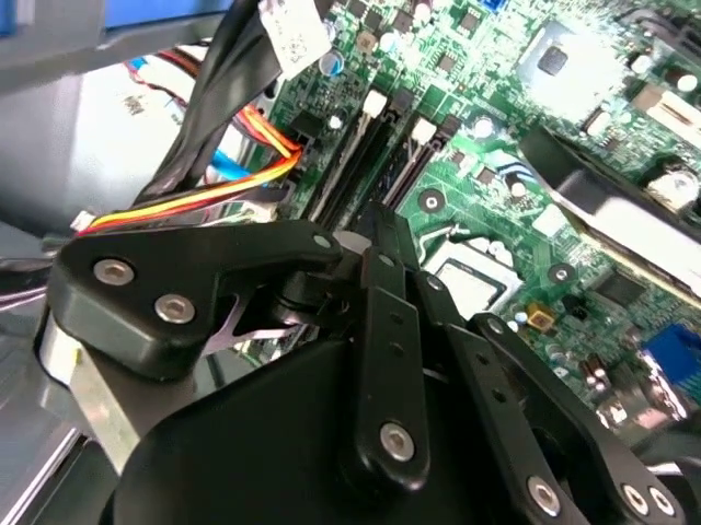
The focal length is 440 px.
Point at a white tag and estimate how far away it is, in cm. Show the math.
Pixel: (292, 24)
Edge pixels: (271, 41), (321, 21)
Span in pixels = √((321 - 271)² + (41 - 21)²) = 54 px
Real span ≈ 1.3 cm
Distance = focal length · real span / span in pixels = 440 · 1.3 / 54 = 10.6 cm
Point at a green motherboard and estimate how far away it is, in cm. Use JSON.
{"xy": [466, 60], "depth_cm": 16.3}
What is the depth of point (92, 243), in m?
0.078
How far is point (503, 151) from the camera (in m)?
0.181
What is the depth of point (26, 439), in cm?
15.9
